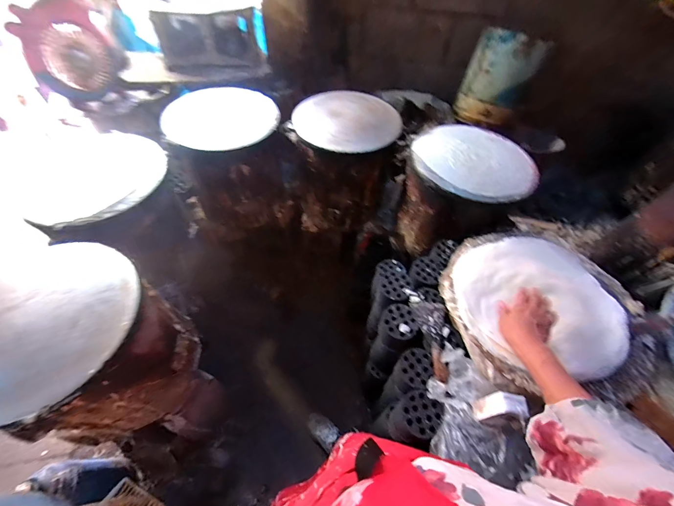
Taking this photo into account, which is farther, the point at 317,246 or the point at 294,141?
the point at 317,246

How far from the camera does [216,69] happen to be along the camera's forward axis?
47.74 inches

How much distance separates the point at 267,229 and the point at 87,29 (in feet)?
2.85

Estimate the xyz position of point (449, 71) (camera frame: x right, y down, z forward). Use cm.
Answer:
(52.1, -84.0, 136.7)

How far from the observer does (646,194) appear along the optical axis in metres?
1.25

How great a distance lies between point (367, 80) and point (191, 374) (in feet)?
4.85

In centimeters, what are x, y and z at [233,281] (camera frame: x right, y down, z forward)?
(-48.3, 13.1, 137.7)

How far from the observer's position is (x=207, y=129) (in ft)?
3.28

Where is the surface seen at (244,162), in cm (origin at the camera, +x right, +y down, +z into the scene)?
(-31.7, -30.9, 100.9)

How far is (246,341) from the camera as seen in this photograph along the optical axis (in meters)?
1.38

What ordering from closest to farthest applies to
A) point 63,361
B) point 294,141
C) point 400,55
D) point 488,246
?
point 63,361 < point 488,246 < point 294,141 < point 400,55

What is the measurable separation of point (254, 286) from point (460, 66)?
1389mm

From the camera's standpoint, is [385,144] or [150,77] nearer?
[385,144]

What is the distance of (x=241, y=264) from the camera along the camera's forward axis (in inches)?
54.50

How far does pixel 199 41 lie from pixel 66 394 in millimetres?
1258

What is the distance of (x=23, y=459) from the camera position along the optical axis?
1.11 meters

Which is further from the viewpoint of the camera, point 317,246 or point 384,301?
point 317,246

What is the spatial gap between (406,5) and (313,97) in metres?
0.60

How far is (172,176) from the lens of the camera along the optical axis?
3.669ft

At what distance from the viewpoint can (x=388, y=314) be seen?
80.3cm

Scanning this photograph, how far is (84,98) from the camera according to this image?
3.271ft

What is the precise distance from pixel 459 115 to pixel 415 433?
4.080 ft

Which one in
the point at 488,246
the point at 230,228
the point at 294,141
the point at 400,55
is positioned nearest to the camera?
the point at 488,246
